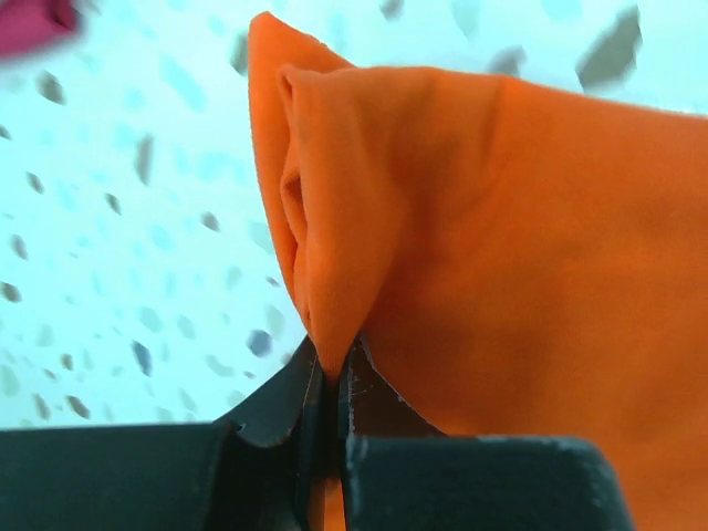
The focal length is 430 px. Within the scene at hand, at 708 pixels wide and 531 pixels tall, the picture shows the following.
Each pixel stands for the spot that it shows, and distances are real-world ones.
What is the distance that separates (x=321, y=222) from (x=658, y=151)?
106 mm

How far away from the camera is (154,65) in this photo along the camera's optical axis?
0.673ft

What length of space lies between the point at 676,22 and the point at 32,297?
364 millimetres

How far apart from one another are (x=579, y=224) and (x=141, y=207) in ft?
0.687

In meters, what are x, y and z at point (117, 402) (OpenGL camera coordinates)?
(-0.157, -0.086, -0.275)

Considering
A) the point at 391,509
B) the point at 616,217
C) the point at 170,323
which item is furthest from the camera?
the point at 170,323

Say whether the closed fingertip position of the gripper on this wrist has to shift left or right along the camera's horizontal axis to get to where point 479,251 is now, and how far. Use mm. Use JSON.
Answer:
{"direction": "right", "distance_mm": 49}

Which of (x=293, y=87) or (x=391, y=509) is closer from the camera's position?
(x=391, y=509)

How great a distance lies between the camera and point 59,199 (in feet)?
0.830

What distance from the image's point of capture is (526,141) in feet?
0.462

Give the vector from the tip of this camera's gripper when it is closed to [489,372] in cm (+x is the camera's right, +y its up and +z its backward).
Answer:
(5.4, -1.3, -0.7)

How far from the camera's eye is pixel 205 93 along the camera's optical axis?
19.8 centimetres

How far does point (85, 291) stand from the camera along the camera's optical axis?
0.861 feet

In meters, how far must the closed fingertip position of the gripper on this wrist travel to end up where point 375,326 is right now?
0.014

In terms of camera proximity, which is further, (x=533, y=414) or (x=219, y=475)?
(x=533, y=414)

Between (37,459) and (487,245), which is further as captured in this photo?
(487,245)

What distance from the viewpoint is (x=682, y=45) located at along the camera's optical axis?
0.423 feet

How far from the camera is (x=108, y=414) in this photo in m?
0.281

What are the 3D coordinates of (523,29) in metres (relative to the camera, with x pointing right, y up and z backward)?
(0.055, 0.081, -0.144)

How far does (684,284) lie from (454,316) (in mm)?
73

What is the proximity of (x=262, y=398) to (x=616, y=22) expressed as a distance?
0.151m

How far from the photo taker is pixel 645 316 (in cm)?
14.0

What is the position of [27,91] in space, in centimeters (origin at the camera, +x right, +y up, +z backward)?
(-19.0, 10.1, -24.3)

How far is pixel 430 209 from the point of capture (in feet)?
0.470

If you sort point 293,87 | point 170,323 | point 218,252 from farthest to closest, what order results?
point 170,323
point 218,252
point 293,87

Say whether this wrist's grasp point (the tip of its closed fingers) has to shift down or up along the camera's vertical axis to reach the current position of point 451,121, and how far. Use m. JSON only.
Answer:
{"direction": "up", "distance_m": 0.071}
